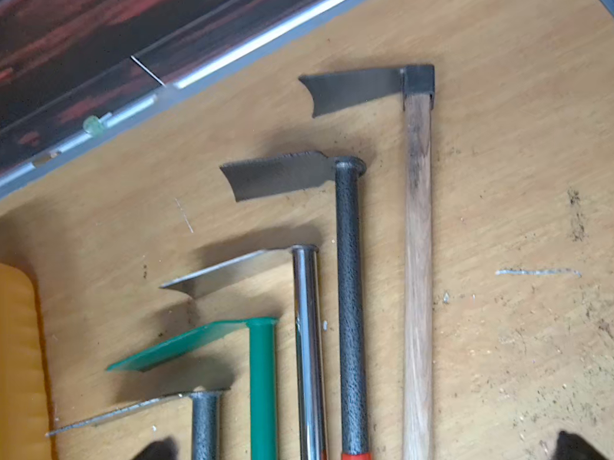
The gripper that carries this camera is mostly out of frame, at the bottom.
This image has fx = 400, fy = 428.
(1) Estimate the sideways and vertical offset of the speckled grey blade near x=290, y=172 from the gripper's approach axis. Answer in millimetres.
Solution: Move 63 mm left and 29 mm down.
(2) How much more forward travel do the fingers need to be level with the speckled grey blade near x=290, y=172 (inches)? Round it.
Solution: Approximately 12 in.
